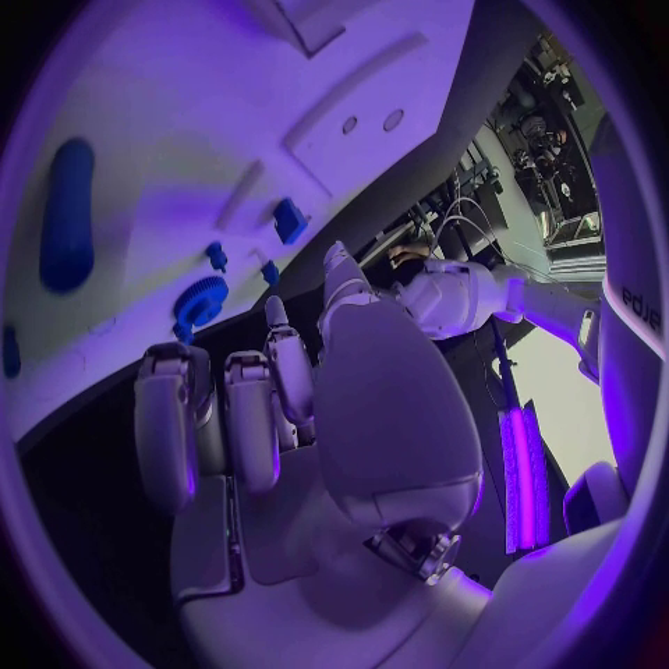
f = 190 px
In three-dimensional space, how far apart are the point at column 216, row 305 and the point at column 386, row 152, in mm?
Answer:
around 224 mm
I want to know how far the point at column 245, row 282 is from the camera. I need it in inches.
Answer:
around 9.2 in
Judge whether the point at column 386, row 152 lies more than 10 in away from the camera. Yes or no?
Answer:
no
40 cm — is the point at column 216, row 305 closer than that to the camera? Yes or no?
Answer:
yes
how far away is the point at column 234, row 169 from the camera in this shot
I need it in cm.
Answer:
around 8.6 cm
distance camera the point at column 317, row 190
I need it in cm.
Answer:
around 15.8 cm
